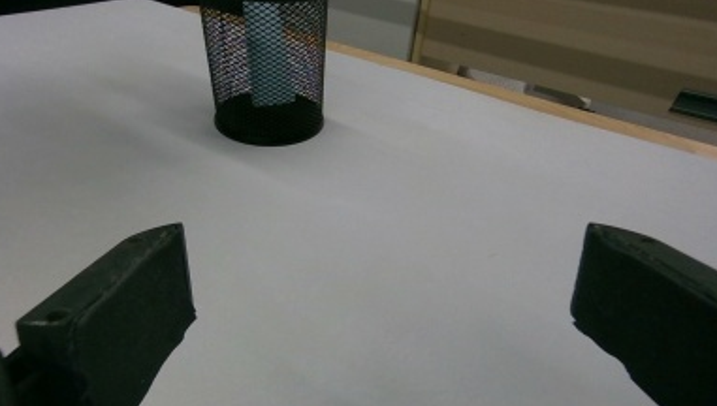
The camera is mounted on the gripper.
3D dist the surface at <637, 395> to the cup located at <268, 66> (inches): 9.9
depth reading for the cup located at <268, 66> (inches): 10.1
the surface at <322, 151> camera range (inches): 11.4
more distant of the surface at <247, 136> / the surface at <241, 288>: surface at <247, 136>
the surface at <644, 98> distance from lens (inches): 48.4
